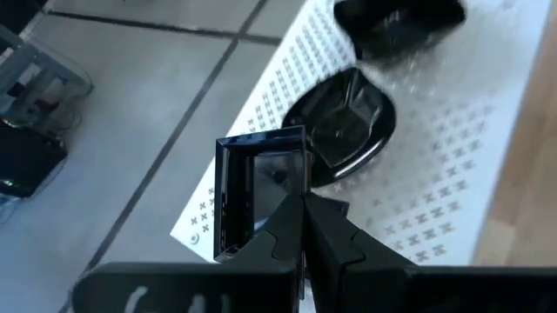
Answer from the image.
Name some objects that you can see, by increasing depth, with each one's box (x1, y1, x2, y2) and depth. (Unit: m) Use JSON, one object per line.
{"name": "black plastic bowl", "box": [282, 68, 396, 188], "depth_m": 0.215}
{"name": "black plastic bowl", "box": [334, 0, 466, 62], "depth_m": 0.222}
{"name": "black electronic device", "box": [0, 119, 67, 198], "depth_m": 2.164}

